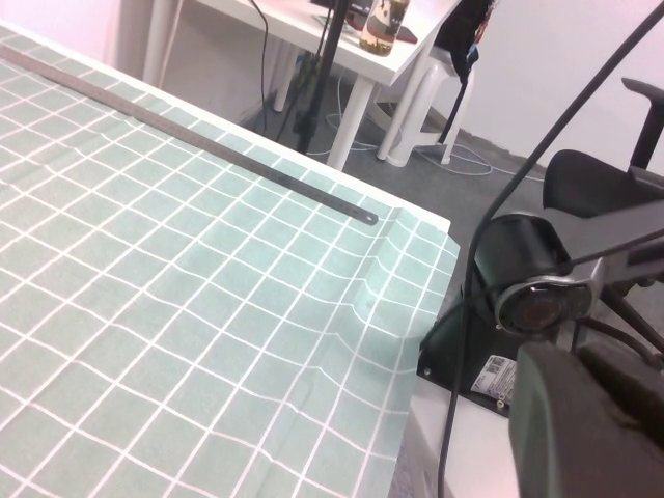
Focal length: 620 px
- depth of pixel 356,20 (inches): 44.9
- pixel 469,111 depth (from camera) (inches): 110.3
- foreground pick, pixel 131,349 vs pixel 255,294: pixel 131,349
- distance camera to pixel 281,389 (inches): 18.7
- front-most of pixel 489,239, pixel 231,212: pixel 489,239
